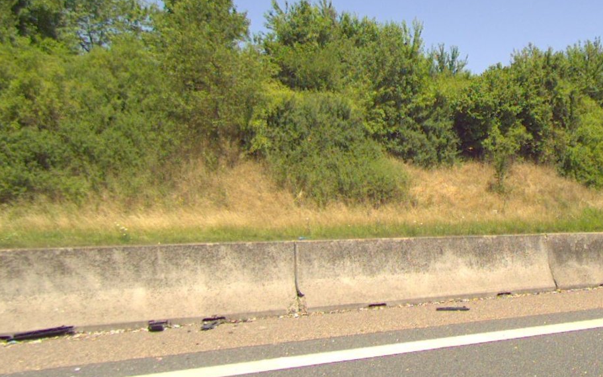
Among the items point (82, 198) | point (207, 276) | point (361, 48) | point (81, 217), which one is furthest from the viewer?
point (361, 48)

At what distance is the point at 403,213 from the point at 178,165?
10.4 metres

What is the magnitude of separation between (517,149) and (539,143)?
5.16 feet

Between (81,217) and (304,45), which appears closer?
(81,217)

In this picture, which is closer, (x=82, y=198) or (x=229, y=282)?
(x=229, y=282)

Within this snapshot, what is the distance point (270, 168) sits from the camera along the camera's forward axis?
1208 inches

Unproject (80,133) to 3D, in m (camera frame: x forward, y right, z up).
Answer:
(28.32, -8.96, 2.19)

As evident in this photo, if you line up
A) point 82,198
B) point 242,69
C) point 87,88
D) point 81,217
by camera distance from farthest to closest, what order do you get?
point 242,69, point 87,88, point 82,198, point 81,217

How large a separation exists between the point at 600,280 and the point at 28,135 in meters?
23.4

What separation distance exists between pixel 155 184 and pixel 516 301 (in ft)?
76.0

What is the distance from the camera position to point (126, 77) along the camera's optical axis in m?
31.5

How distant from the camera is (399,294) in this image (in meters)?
8.05

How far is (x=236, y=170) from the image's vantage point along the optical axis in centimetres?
3152

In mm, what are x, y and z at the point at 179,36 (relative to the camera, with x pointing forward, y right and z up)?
(33106, -5888, 7186)

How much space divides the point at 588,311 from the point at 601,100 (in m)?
45.1

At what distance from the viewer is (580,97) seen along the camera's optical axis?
44.9 m

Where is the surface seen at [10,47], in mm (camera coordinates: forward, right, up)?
(28697, -11839, 5597)

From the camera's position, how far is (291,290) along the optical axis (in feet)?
25.0

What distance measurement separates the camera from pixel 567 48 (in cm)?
4906

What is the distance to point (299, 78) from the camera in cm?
3944

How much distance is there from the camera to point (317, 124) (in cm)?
3352

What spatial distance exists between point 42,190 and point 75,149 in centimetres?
248

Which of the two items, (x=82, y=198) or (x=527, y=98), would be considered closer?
(x=82, y=198)
